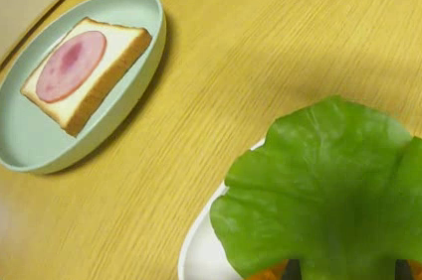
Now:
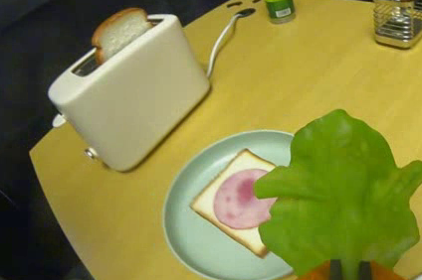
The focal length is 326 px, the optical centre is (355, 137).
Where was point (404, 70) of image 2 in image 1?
out of view
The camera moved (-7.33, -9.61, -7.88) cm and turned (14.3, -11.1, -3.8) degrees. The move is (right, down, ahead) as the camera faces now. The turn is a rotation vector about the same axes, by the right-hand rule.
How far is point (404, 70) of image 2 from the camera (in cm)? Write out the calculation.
Match in image 1: out of view, so can't triangulate
Depth by eye ≈ 50.7 cm
